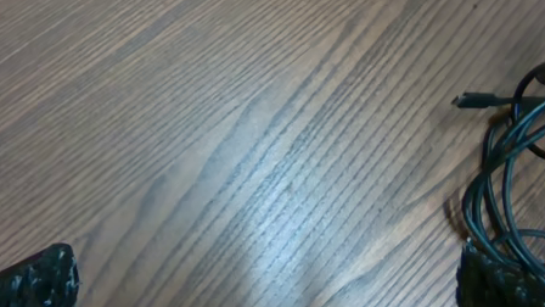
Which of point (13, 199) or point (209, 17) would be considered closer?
point (13, 199)

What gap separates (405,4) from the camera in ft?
0.986

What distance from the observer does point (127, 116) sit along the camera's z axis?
0.857 feet

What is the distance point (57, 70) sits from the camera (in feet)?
0.875

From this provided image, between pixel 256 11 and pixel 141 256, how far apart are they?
18.6 centimetres

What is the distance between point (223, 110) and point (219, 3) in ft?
0.283

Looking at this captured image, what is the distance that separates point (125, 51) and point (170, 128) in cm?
6.7

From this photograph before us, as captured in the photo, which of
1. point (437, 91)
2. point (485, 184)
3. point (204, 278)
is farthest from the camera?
point (437, 91)

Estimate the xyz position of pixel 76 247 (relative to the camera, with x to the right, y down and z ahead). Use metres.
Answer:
(-0.117, 0.056, 0.238)

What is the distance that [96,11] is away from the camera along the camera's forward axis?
0.281 meters

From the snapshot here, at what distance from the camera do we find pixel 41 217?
241 millimetres

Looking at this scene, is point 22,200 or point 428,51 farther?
point 428,51

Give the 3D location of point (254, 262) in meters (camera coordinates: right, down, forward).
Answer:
(-0.011, 0.065, 0.242)

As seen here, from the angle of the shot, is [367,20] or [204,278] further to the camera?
[367,20]

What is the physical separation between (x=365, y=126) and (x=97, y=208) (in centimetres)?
18.1

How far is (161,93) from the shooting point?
267 millimetres

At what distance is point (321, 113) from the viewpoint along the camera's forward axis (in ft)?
0.889

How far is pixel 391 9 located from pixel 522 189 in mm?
159

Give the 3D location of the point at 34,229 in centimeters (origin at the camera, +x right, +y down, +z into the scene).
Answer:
(-14.3, 4.5, 23.9)

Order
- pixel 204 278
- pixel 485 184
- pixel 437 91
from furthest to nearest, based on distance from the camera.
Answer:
pixel 437 91 → pixel 485 184 → pixel 204 278

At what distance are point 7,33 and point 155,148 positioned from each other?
0.137 meters

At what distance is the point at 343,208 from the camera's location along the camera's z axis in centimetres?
25.5

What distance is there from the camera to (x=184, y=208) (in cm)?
24.8
